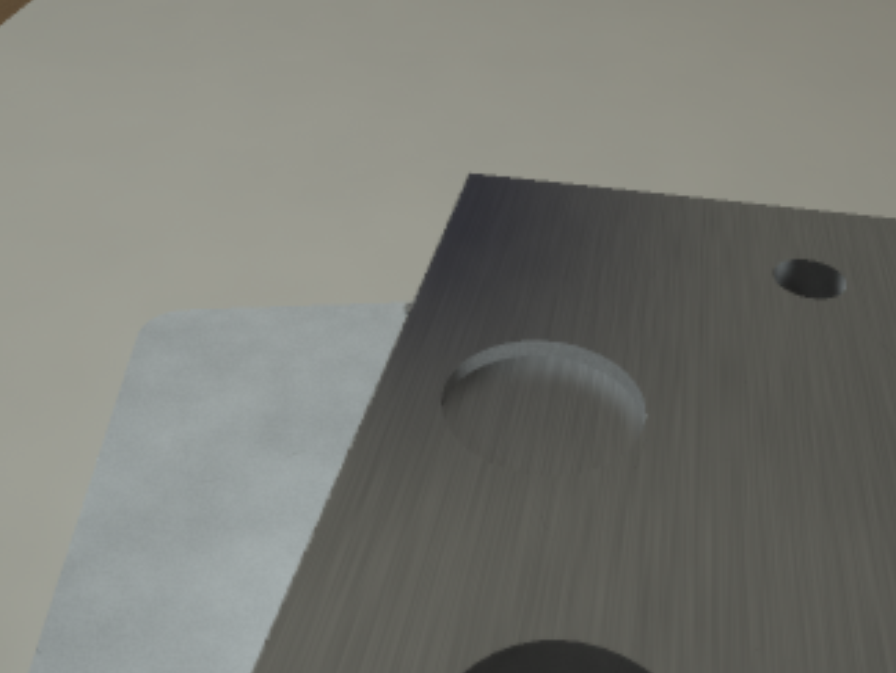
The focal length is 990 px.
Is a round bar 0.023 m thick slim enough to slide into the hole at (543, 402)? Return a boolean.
true

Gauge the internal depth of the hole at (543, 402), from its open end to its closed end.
0.004 m

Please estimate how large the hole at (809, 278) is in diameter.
0.015 m

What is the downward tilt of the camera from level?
37°

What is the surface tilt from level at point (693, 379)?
0°

